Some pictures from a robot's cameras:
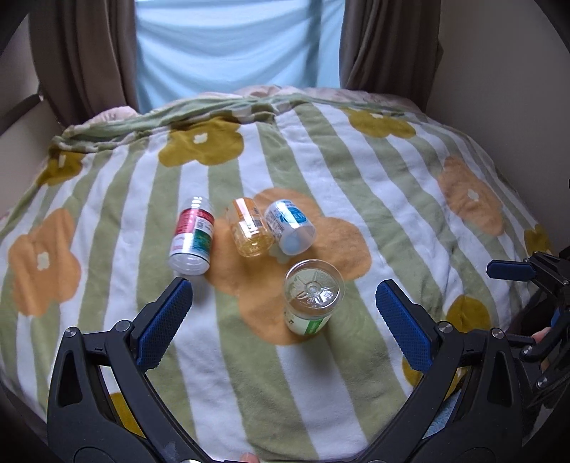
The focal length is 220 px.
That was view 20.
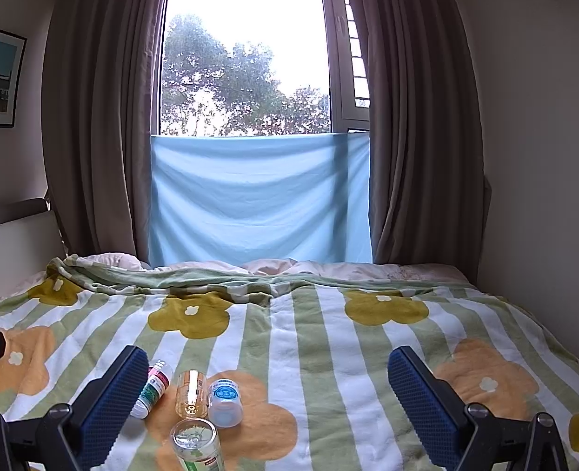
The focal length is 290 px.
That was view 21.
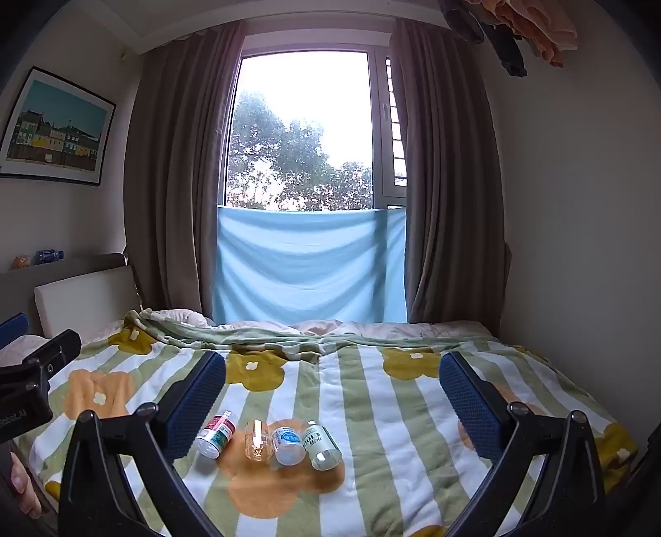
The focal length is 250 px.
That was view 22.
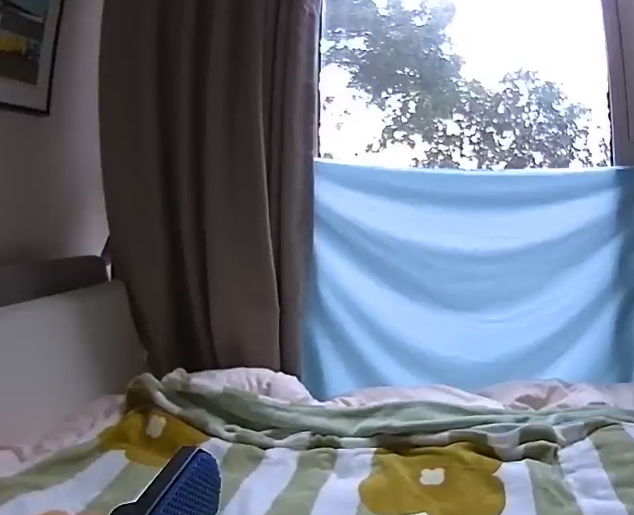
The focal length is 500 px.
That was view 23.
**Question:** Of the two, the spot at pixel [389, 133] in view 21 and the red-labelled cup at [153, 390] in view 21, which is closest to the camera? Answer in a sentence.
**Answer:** Out of the spot at pixel [389, 133] in view 21 and the red-labelled cup at [153, 390] in view 21, closest to the camera is the red-labelled cup at [153, 390] in view 21.

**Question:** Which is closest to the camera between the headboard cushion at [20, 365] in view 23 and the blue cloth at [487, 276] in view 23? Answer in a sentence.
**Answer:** Of the headboard cushion at [20, 365] in view 23 and the blue cloth at [487, 276] in view 23, the lower depth value goes to the headboard cushion.

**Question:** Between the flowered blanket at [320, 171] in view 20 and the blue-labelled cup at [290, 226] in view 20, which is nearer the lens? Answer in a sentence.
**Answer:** Comparing the blue-labelled cup at [290, 226] in view 20 and the flowered blanket at [320, 171] in view 20, the smaller distance from the camera belongs to the blue-labelled cup.

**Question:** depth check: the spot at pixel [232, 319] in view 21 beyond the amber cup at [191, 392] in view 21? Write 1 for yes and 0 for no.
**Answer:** 1

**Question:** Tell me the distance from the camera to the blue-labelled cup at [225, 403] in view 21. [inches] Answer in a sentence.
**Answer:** The blue-labelled cup at [225, 403] in view 21 is at a depth of 15.6 inches.

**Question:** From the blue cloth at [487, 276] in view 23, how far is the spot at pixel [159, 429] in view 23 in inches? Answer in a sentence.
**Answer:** The distance separating the blue cloth at [487, 276] in view 23 and the spot at pixel [159, 429] in view 23 is roughly 36.2 inches.

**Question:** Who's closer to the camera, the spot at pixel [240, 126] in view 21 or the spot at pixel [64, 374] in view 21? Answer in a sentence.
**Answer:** From the camera's viewpoint, the closer of the spot at pixel [240, 126] in view 21 and the spot at pixel [64, 374] in view 21 is the spot at pixel [64, 374] in view 21.

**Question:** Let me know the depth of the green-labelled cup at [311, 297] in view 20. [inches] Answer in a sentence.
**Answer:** The green-labelled cup at [311, 297] in view 20 lies at roughly 8.0 inches from the camera.

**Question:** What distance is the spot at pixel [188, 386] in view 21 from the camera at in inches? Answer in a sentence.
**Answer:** The camera is separated from the spot at pixel [188, 386] in view 21 by 17.0 inches.

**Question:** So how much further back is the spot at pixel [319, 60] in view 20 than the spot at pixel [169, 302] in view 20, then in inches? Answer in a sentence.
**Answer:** The spot at pixel [319, 60] in view 20 sits deeper in the scene than the spot at pixel [169, 302] in view 20, by 34.8 inches.

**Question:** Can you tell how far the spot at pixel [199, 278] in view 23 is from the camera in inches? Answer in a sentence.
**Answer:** Measured from the camera, the spot at pixel [199, 278] in view 23 is 50.2 inches away.

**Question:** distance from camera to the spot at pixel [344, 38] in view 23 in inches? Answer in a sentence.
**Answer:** The z-distance from the camera to the spot at pixel [344, 38] in view 23 is 55.0 inches.

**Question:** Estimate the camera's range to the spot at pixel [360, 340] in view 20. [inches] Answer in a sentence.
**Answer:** Looking through the camera, the spot at pixel [360, 340] in view 20 is about 10.0 inches away.

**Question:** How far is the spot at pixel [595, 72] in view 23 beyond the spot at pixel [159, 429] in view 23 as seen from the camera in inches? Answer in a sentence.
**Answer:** The distance from the camera to the spot at pixel [595, 72] in view 23 exceeds that to the spot at pixel [159, 429] in view 23 by 12.4 inches.

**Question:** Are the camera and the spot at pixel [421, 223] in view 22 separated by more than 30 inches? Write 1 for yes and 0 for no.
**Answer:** 1

